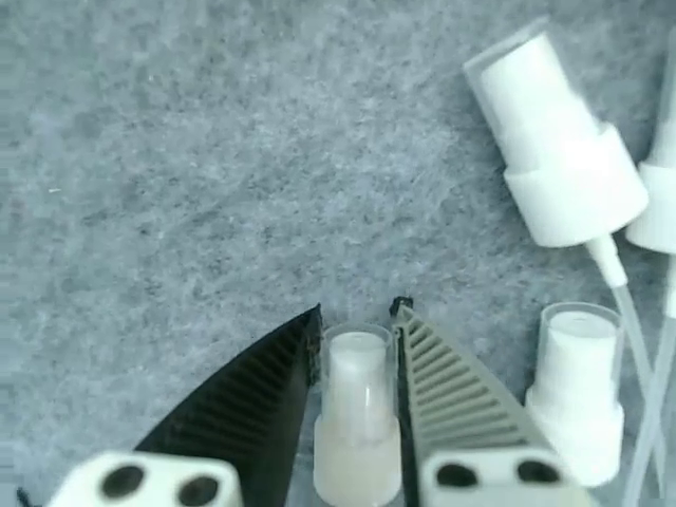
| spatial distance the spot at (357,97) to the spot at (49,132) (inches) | 3 |
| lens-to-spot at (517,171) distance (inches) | 4 |
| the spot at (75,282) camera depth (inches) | 5 |
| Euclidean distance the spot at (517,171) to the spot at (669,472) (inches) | 4 |
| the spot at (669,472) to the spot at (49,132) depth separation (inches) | 1 |
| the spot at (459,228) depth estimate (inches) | 5 |
